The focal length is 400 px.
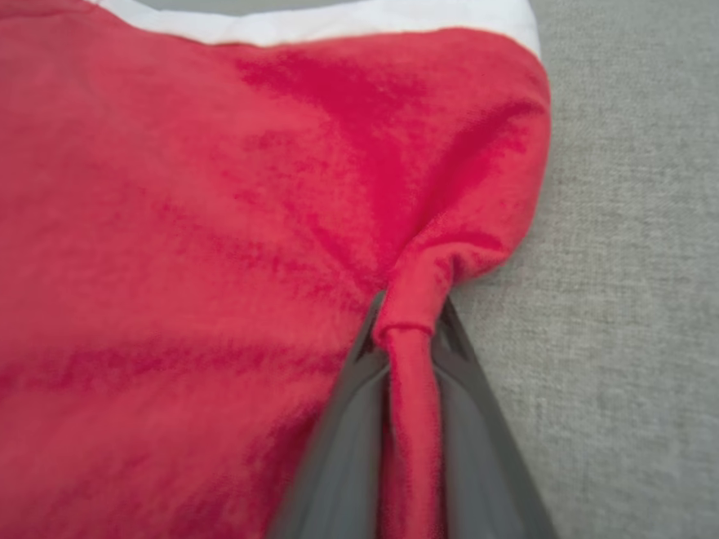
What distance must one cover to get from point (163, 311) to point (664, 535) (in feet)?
0.357

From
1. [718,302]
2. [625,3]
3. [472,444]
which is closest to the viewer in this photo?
[472,444]

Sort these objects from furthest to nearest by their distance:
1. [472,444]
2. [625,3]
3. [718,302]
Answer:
[625,3]
[718,302]
[472,444]

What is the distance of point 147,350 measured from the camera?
9.1 centimetres

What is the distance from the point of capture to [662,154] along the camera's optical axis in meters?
0.107

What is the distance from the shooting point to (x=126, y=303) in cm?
9.6

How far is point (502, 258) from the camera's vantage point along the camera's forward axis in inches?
3.60

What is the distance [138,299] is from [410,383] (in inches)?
2.60

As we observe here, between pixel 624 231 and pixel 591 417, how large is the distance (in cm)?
4.9

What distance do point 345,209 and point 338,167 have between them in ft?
0.043

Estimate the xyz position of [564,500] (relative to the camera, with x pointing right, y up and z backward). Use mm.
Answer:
(38, -43, -70)

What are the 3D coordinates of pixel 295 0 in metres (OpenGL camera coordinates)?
(-0.035, 0.150, -0.226)

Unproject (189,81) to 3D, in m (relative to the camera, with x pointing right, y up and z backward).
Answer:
(-0.053, 0.060, -0.132)

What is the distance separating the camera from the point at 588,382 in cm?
8.0

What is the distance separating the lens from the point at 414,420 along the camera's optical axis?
0.069 metres

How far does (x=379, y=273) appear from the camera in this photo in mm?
98

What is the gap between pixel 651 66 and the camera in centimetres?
13.2

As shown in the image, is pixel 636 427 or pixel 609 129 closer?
pixel 636 427

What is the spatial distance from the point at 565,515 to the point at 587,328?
38 mm

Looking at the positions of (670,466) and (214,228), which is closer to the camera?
(670,466)

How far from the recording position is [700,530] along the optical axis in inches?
2.48

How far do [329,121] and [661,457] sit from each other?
4.44 inches

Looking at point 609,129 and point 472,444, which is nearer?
point 472,444
